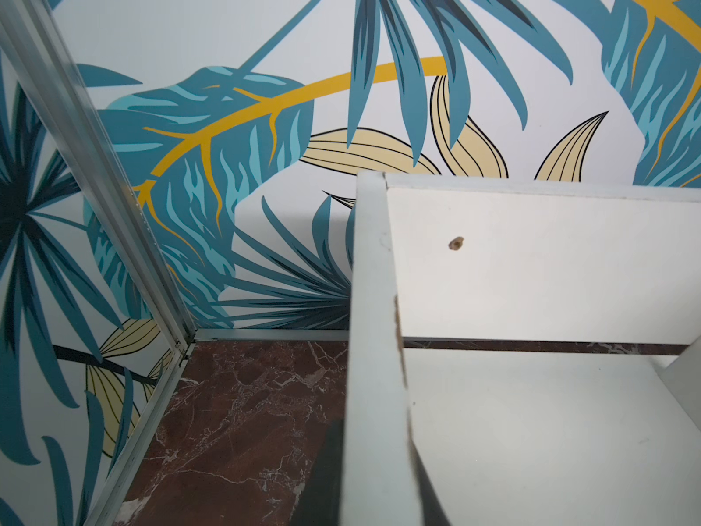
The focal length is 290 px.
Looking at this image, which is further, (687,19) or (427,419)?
(687,19)

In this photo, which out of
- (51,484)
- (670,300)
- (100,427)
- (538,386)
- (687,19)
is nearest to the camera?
(670,300)

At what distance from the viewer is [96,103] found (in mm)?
326

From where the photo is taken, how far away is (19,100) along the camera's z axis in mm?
286

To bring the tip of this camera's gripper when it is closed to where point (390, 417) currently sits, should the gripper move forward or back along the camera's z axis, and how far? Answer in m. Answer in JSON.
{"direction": "back", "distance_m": 0.044}

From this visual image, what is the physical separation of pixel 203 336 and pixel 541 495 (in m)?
0.508

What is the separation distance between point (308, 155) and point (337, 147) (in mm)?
37

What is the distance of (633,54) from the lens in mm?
289

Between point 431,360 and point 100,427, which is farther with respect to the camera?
point 100,427

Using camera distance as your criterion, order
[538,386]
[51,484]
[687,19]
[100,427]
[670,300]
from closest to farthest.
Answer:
[670,300], [538,386], [687,19], [51,484], [100,427]

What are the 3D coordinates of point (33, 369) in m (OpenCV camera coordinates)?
(-0.307, 0.096, 0.303)

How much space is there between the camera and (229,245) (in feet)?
1.414

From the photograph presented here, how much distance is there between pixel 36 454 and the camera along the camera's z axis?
1.011 ft

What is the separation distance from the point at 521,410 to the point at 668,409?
0.290ft

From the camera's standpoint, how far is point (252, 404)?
418 mm

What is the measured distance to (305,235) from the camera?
16.54 inches

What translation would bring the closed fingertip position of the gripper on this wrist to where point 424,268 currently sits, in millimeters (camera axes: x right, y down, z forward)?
(28, -48, 34)

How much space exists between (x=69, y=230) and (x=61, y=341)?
0.368ft

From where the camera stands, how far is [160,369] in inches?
19.61

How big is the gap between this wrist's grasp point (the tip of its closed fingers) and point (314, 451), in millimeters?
330

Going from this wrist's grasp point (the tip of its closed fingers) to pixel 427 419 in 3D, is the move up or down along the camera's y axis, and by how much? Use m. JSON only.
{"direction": "down", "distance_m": 0.028}

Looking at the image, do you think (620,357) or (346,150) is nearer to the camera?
(620,357)

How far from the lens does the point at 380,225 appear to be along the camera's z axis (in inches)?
3.52

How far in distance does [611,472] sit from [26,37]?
51.0cm

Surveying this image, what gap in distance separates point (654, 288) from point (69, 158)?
0.497m

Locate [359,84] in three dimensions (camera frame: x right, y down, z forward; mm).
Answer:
(10, -177, 310)

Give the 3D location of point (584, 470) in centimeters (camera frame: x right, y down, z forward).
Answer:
(11.5, 9.6, 13.9)
